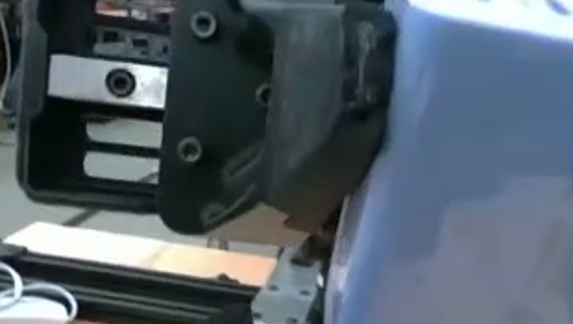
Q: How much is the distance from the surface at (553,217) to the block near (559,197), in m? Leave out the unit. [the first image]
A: 0.003
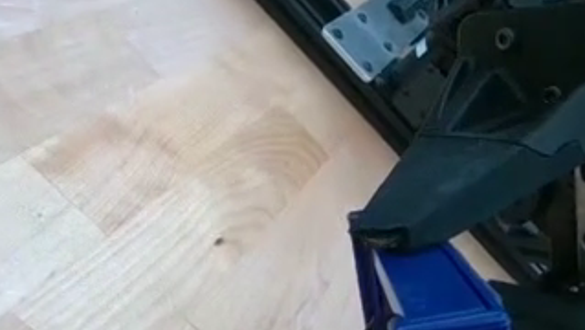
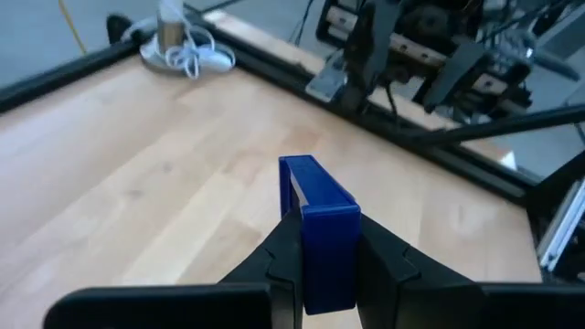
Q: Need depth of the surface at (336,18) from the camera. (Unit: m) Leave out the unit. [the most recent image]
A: 0.280
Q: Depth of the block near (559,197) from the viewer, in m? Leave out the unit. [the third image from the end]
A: 0.065
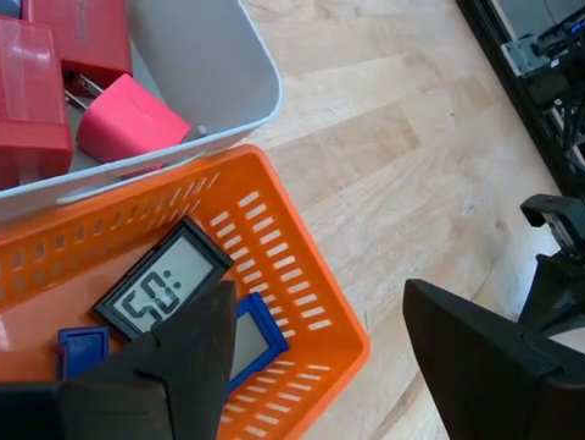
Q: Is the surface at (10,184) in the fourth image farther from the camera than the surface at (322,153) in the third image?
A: No
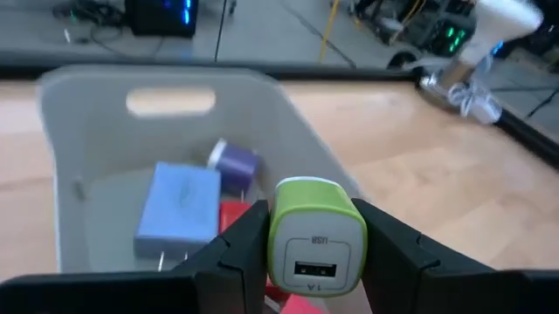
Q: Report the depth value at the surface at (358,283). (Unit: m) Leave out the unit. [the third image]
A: 0.083
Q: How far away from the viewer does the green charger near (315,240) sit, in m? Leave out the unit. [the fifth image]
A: 0.080
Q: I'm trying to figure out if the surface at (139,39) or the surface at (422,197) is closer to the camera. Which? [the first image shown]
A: surface at (422,197)
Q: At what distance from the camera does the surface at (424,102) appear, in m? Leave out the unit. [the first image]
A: 0.062
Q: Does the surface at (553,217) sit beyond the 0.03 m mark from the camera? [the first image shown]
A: Yes
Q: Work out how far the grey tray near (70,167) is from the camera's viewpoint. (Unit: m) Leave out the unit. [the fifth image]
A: 0.181
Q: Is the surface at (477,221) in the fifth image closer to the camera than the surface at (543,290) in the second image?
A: No
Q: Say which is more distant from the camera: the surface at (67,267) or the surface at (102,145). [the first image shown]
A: surface at (67,267)
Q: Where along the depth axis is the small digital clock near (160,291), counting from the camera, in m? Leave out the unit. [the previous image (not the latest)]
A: 0.183
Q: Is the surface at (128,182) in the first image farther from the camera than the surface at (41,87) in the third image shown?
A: No
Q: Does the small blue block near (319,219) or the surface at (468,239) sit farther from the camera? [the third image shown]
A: surface at (468,239)
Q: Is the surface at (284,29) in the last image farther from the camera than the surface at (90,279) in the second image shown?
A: Yes
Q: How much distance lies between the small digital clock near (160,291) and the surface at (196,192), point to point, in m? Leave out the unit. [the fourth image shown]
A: 0.049
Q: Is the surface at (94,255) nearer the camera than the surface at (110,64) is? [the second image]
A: Yes
